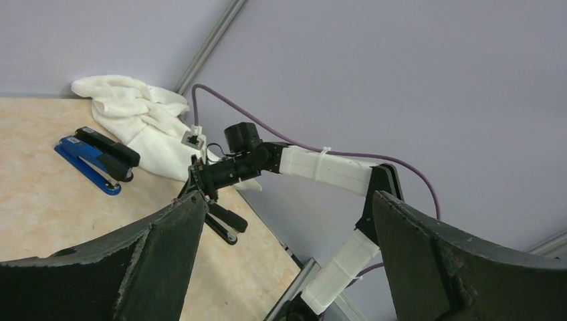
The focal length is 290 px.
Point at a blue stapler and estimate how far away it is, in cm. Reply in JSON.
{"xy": [103, 158], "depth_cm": 58.4}
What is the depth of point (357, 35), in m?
0.766
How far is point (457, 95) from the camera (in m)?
0.692
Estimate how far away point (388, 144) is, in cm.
77.8
